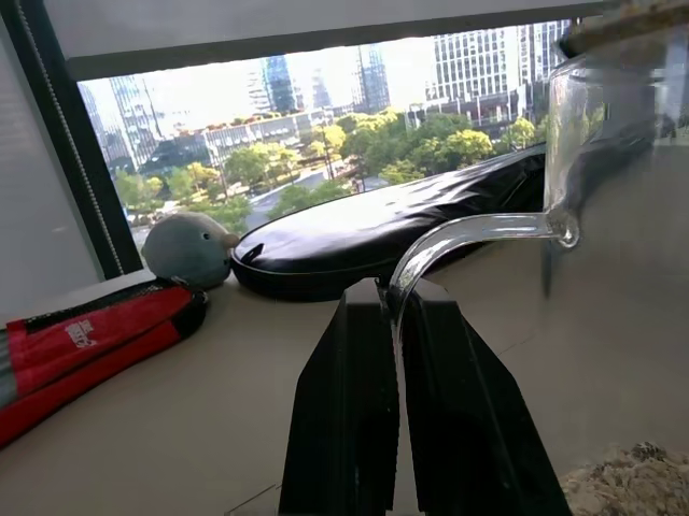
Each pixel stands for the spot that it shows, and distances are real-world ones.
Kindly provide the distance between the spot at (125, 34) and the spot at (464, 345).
773 mm
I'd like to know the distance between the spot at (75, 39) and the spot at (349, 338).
790 mm
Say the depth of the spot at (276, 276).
321 mm
